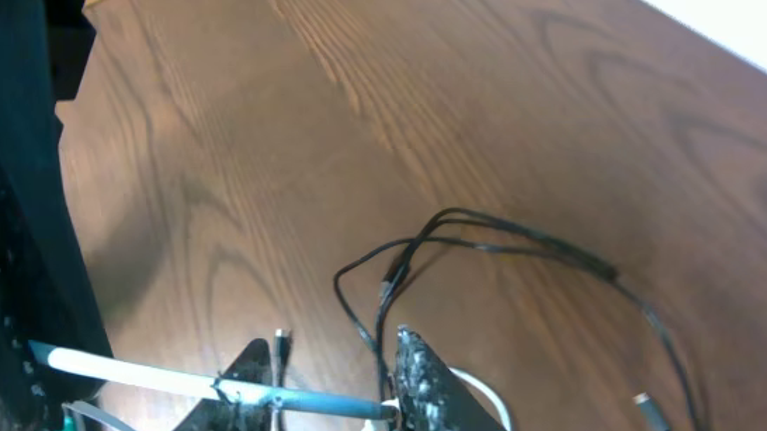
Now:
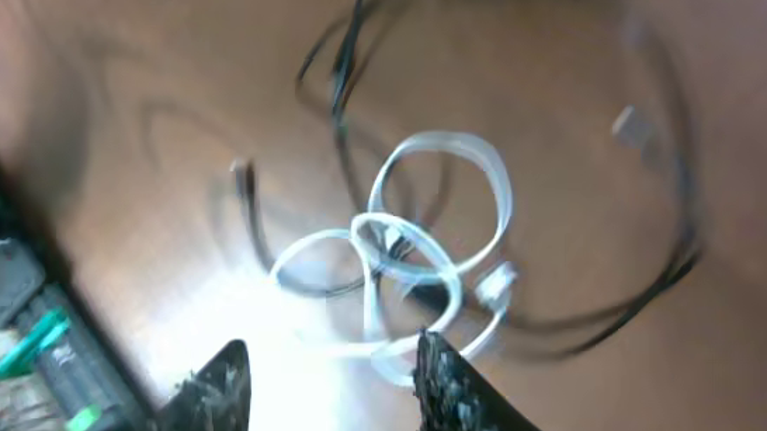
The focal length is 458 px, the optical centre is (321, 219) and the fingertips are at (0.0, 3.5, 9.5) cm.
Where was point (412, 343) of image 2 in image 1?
out of view
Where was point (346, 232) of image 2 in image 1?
[364, 426]
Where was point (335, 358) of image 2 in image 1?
out of view
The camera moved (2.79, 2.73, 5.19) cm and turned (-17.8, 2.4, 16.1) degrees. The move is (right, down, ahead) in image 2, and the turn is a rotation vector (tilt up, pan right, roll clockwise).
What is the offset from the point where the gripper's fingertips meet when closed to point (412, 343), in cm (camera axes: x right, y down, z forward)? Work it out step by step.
Match in image 1: out of view, so can't triangulate
Depth by eye ~ 33.7 cm
Right of the camera = (x - centre x) * depth / focal length = (412 - 321) * 33.7 / 458 = 6.7 cm
Down from the camera = (y - centre y) * depth / focal length = (343 - 219) * 33.7 / 458 = 9.1 cm
Offset = (right, down, depth) - fingertips = (6.7, 9.1, 33.7) - (0.0, 3.5, 9.5) = (6.7, 5.6, 24.2) cm
Between the fingers? no
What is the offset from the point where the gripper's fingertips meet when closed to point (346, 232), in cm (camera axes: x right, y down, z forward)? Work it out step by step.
Match in image 1: (364, 426)
Lens distortion: small
Corrected for the turn = (364, 426) rotated by (17.8, -2.4, -16.1) degrees = (374, 257)
Parallax in x = 374 - 346 = 28 px
Pixels from centre = 374 - 321 = 53 px
Depth = (focal length * move right - pixels from centre * move ahead) / parallax = (458 * 2.79 - 53 * 5.19) / 28 = (1277.82 - 275.07) / 28 = 1002.75 / 28 = 35.8 cm
Right of the camera = (x - centre x) * depth / focal length = (346 - 321) * 35.8 / 458 = 2.0 cm
Down from the camera = (y - centre y) * depth / focal length = (232 - 219) * 35.8 / 458 = 1.0 cm
Offset = (right, down, depth) - fingertips = (2.0, 1.0, 35.8) - (0.0, 3.5, 9.5) = (2.0, -2.5, 26.3) cm
Between the fingers? no
